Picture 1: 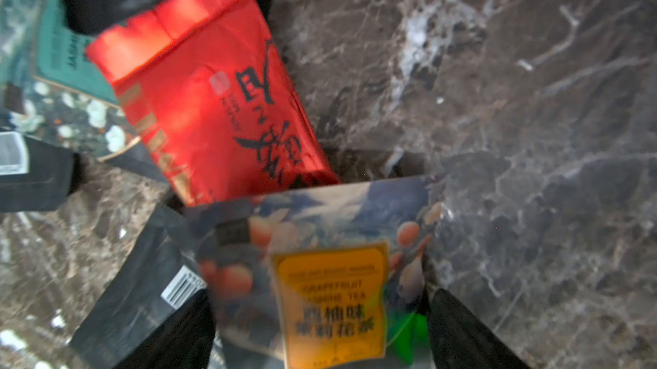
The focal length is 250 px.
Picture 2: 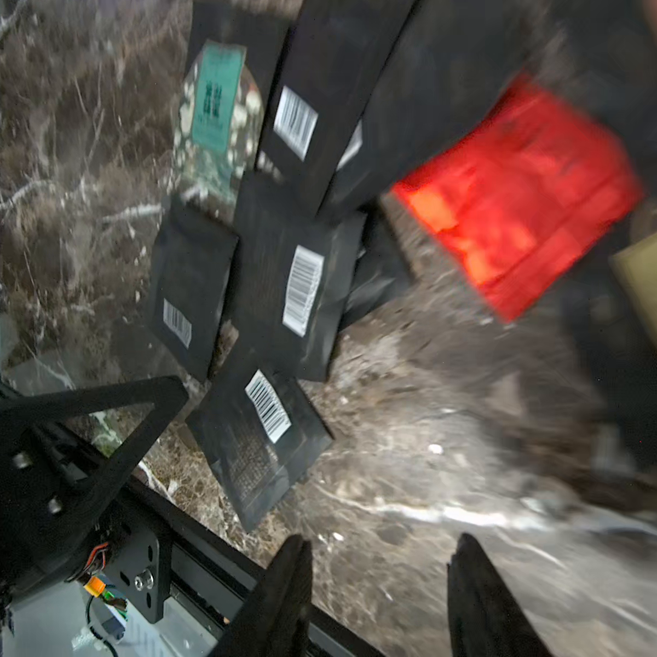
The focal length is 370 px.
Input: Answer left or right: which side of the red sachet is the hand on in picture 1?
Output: Right
